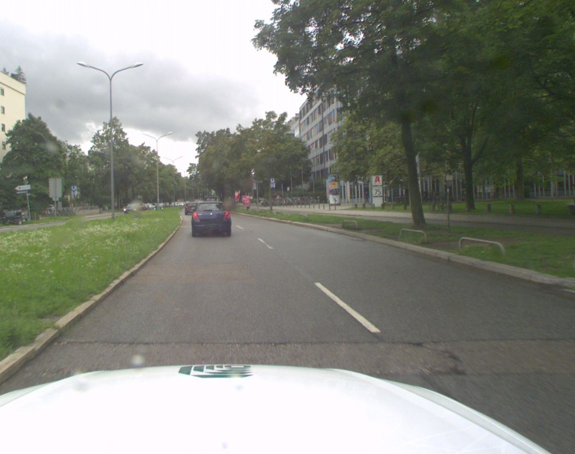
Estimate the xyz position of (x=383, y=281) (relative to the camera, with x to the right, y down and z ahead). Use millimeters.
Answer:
(1635, 964, 8555)

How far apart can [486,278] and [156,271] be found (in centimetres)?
639

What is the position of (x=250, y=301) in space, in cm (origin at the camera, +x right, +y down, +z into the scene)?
(-62, 111, 674)

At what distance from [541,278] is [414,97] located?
31.3ft

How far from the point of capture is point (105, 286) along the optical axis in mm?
6976

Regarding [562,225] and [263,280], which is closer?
[263,280]

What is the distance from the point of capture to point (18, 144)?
57534mm

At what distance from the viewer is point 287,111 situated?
1554 inches

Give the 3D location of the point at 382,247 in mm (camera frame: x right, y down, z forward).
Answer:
(2628, 573, 13836)

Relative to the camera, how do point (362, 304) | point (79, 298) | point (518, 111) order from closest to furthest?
point (79, 298) < point (362, 304) < point (518, 111)

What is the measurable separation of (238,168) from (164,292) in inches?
1663

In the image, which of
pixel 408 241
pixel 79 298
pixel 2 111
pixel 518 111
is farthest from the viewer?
pixel 2 111

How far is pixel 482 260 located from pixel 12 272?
370 inches

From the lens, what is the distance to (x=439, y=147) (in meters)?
26.1

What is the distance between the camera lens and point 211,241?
53.2 feet

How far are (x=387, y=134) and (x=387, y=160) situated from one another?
9.66ft

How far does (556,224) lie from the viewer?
1725 cm

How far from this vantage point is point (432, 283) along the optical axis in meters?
8.32

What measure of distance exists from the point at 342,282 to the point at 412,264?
111 inches

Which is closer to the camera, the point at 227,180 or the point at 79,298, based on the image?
the point at 79,298

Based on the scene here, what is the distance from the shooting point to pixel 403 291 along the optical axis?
7.74 m

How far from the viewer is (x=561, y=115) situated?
73.7ft

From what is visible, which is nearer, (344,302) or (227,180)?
(344,302)
